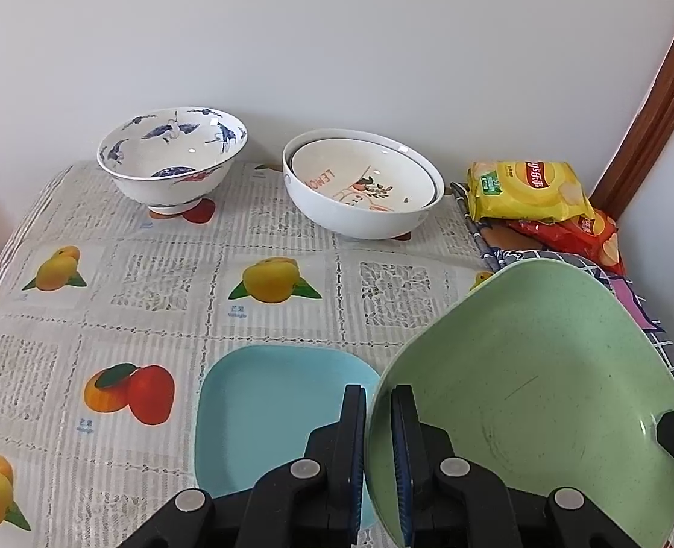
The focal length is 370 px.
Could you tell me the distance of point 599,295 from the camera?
13.5 centimetres

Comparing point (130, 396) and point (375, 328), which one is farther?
point (375, 328)

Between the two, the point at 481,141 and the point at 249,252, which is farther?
the point at 481,141

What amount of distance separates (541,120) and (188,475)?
0.669 metres

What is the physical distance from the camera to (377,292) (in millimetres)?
379

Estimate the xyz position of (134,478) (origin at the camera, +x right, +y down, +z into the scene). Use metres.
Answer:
(-0.153, 0.144, 0.211)

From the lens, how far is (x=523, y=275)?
13.8 cm

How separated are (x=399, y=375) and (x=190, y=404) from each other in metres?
0.212

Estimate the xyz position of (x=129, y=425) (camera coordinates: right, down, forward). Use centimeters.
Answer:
(-16.5, 11.3, 23.9)

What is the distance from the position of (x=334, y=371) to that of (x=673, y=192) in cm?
67.7

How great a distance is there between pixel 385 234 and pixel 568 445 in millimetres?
309

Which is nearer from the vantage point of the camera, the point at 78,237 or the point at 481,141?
the point at 78,237

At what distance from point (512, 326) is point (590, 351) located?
0.045 m

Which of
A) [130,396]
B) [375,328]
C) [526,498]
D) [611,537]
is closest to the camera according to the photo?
[611,537]

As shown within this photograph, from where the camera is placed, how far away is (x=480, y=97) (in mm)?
488

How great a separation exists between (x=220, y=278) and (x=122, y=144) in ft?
0.762

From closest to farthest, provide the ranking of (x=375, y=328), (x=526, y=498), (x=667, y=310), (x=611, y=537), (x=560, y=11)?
(x=611, y=537)
(x=526, y=498)
(x=375, y=328)
(x=560, y=11)
(x=667, y=310)

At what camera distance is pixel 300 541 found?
2.39 inches

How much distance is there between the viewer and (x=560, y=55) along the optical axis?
42.9 centimetres

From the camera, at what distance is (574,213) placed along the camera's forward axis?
0.431m

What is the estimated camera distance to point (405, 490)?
69mm

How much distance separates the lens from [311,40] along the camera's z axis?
16.35 inches

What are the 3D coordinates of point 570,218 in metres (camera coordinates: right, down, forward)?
(0.318, -0.083, 0.436)
